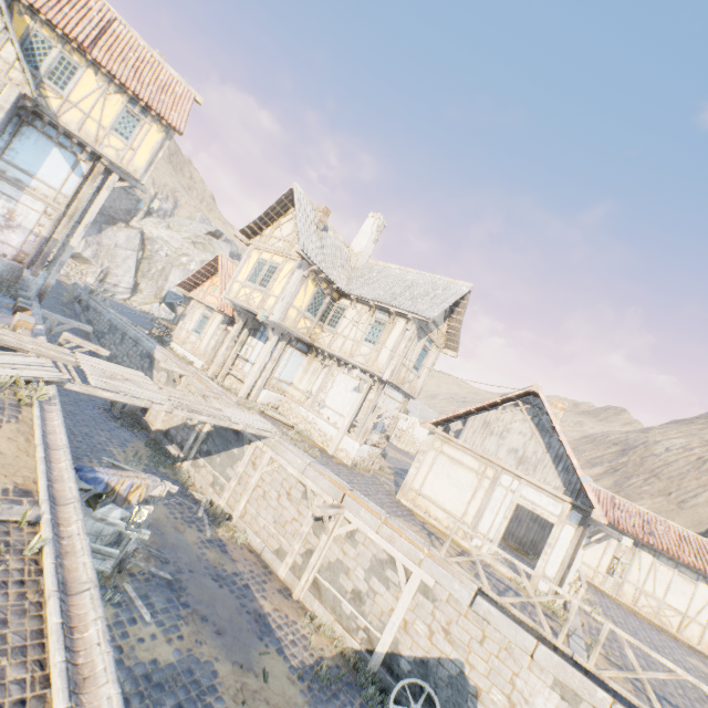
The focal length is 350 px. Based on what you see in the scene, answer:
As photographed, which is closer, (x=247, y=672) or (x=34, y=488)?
(x=34, y=488)

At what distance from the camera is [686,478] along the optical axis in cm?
5012

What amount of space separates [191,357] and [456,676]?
18.0 metres

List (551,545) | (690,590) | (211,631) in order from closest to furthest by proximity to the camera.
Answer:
(211,631) → (551,545) → (690,590)

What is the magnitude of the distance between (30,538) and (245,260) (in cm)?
1536

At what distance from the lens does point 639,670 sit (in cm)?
708

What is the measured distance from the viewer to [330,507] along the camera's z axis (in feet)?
33.4

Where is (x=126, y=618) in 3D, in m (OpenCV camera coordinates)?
(-4.66, 5.43, 7.26)

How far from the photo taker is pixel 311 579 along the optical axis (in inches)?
418

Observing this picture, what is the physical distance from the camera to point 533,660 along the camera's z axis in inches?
307

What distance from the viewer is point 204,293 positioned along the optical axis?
842 inches

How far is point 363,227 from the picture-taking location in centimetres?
2036

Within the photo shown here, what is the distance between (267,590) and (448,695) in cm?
525

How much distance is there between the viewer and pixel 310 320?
17062 millimetres

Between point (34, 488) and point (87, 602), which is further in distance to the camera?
point (34, 488)

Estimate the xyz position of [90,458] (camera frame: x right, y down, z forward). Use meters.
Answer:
(-9.05, 3.59, 12.14)

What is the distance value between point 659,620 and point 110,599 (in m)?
21.6

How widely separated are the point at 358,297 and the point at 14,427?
13222 millimetres

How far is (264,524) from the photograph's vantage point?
39.8 feet

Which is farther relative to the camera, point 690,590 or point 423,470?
point 690,590

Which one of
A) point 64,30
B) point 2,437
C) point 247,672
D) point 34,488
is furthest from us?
point 64,30

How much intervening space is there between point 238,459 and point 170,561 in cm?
448

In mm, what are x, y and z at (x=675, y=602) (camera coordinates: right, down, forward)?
(14263, 11022, 15711)
